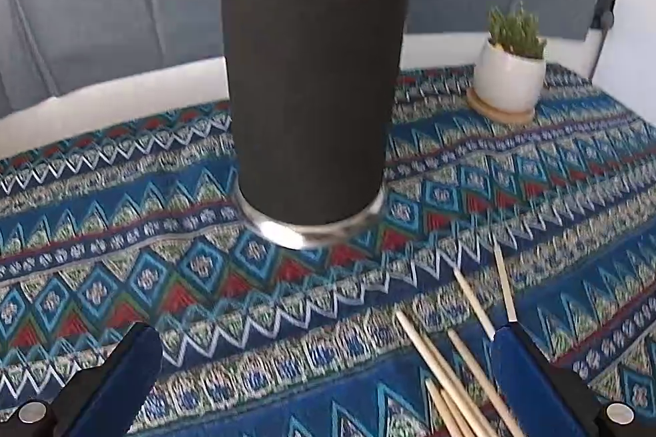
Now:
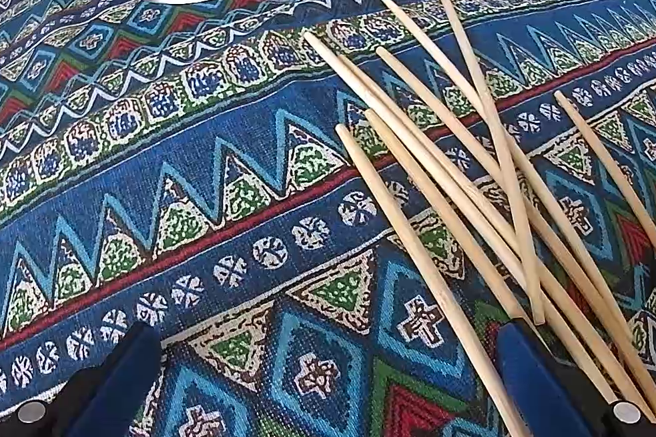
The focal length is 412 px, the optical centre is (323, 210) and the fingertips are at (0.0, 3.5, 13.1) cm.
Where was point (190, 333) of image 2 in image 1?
out of view
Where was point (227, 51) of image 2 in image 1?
[338, 325]
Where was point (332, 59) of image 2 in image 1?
[416, 338]
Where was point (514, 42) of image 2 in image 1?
[549, 313]
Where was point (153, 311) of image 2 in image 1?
out of view
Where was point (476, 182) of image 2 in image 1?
out of view
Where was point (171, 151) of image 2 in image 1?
[297, 409]
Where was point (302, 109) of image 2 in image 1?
[396, 384]
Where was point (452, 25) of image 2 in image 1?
[505, 299]
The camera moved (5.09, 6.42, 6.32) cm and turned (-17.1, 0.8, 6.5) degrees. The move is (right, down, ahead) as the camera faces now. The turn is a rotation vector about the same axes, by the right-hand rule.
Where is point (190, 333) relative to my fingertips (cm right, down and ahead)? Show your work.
Match in image 1: out of view, so can't triangulate
Estimated depth: about 11.7 cm
Right of the camera: about -4.1 cm
Down from the camera: about 3.7 cm
Offset = (right, down, depth) - fingertips = (-4.1, 3.7, 11.7) - (0.0, 3.5, 13.1) = (-4.1, 0.2, -1.4) cm
Would the fingertips close on that exact spot? maybe
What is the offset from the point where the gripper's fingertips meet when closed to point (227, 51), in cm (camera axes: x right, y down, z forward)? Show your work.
Match in image 1: (338, 325)
Lens distortion: too large to triangulate
Estimated depth: about 17.4 cm
Right of the camera: about -4.4 cm
Down from the camera: about -7.3 cm
Offset = (right, down, depth) - fingertips = (-4.4, -7.3, 17.4) - (0.0, 3.5, 13.1) = (-4.4, -10.8, 4.3) cm
Would the fingertips close on that exact spot? no
